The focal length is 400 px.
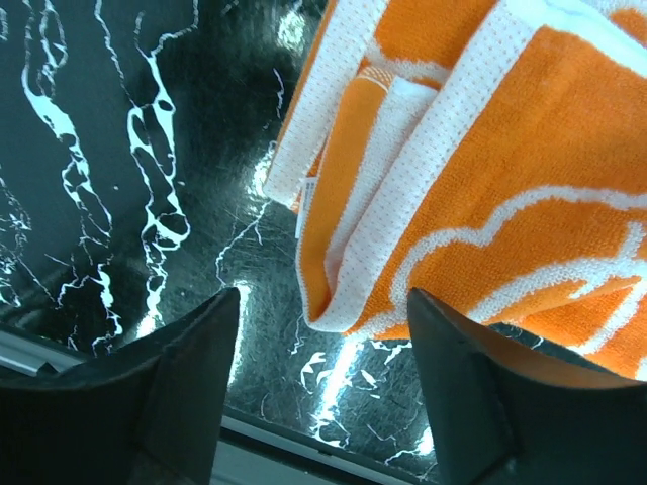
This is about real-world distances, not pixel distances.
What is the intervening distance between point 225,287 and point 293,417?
0.113 m

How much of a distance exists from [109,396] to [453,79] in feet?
0.442

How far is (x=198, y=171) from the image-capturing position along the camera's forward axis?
0.637ft

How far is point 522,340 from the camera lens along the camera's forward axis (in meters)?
0.205

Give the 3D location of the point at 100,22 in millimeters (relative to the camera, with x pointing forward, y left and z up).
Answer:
(168, 98, 96)

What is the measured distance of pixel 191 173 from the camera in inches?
7.70

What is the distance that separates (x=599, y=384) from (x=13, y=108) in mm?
259

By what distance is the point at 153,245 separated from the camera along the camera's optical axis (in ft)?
0.733

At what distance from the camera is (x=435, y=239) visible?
0.150 meters

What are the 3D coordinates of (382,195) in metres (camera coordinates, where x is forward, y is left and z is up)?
(0.148, -0.021, 0.019)

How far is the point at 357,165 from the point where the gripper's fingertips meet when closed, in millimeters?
52

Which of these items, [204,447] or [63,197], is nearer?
[204,447]

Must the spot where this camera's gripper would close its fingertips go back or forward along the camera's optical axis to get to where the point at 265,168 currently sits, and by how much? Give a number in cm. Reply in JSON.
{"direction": "forward", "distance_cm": 3.7}

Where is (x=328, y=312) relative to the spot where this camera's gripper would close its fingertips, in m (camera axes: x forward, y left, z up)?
(0.002, -0.002, -0.006)

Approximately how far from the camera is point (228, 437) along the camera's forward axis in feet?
1.003

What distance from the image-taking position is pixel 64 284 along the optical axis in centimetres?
25.5

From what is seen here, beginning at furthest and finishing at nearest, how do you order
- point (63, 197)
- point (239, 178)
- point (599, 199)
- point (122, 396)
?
point (63, 197)
point (239, 178)
point (599, 199)
point (122, 396)

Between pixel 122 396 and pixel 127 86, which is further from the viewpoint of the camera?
pixel 127 86

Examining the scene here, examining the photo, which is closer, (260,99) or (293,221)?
(260,99)

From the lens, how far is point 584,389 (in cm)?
4.4

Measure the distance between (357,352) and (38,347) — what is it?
24.5cm

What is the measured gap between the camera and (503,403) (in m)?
0.064

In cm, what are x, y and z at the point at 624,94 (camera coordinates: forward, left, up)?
(13.0, -9.9, 5.1)

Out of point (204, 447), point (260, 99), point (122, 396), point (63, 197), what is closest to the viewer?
point (122, 396)

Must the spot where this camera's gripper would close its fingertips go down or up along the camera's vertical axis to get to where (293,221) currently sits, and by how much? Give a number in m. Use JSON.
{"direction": "up", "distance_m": 0.032}

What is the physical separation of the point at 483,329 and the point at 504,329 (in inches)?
4.63

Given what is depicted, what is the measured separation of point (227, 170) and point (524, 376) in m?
0.159
